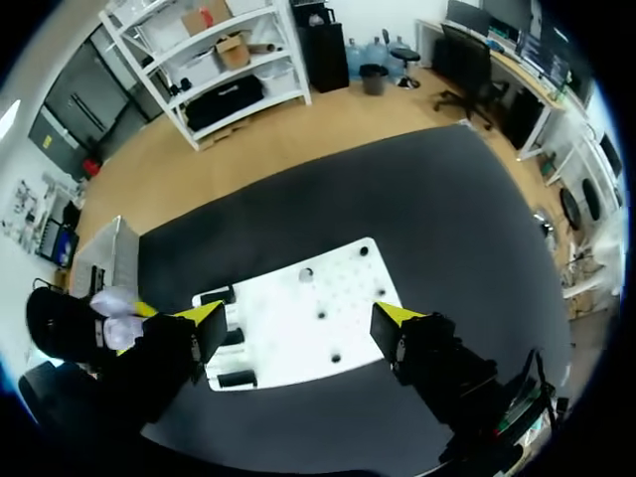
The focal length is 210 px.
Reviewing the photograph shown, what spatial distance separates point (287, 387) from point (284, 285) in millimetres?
146

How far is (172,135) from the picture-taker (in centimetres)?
205.8

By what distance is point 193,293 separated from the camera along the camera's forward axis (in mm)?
313

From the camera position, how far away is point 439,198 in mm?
293

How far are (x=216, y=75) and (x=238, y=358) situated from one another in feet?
5.763

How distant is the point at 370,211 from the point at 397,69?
2197 mm

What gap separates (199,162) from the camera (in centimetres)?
164.7

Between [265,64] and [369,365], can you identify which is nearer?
[369,365]

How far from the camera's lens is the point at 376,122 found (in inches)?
55.92

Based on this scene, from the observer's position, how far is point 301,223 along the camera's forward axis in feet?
1.065

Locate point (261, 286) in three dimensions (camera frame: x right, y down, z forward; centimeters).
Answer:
(-6.2, 7.8, 28.8)

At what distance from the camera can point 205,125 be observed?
159.6 cm

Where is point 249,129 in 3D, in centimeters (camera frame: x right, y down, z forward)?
(-49.7, -91.1, 167.6)

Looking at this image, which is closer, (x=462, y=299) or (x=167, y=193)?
(x=462, y=299)

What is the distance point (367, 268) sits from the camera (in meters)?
0.270

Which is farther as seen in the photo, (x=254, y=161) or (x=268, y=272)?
(x=254, y=161)

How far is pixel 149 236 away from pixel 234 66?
1.441 meters
